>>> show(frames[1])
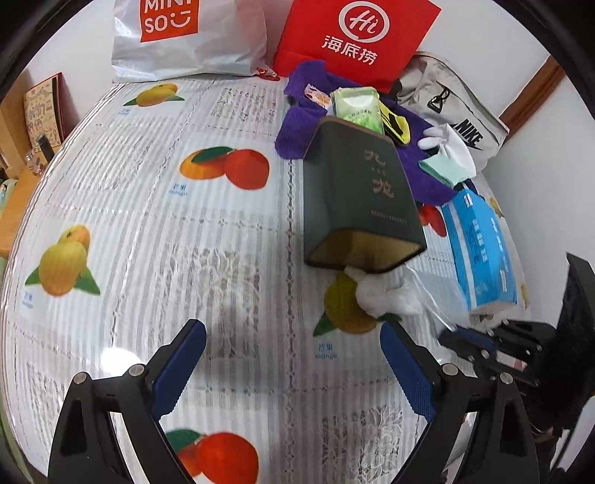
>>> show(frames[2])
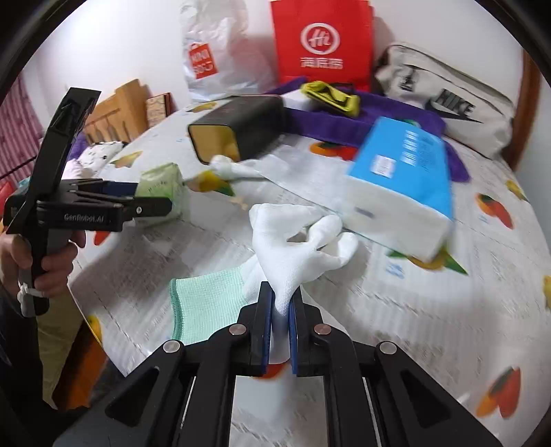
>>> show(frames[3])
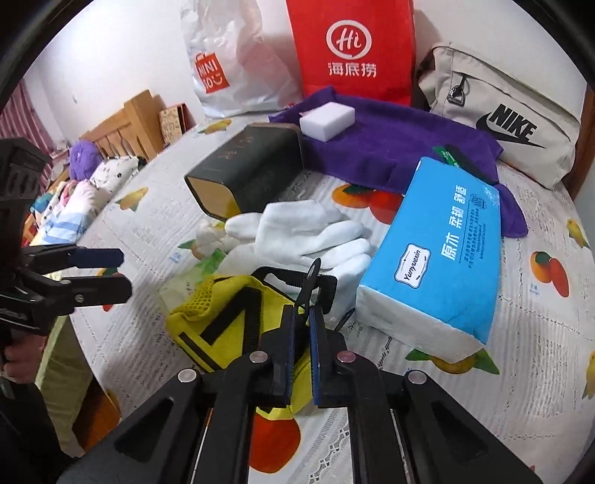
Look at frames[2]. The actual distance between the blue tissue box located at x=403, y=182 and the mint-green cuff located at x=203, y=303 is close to 16.3 cm.
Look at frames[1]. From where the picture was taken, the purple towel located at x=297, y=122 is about 18.5 cm away.
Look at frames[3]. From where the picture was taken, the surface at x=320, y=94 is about 36.7 cm away.
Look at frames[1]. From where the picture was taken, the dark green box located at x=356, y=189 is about 13.9 cm away.
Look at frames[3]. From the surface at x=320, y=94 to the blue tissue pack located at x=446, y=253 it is 39.9 cm.
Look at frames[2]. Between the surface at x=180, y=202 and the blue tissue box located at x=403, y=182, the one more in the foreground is the blue tissue box located at x=403, y=182.
